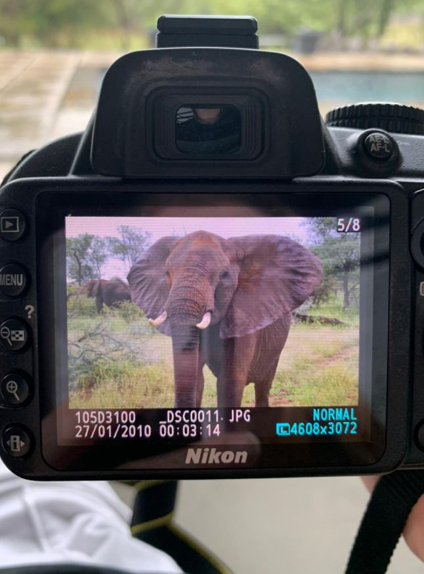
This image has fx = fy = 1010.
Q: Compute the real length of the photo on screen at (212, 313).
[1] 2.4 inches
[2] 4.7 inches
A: [1]
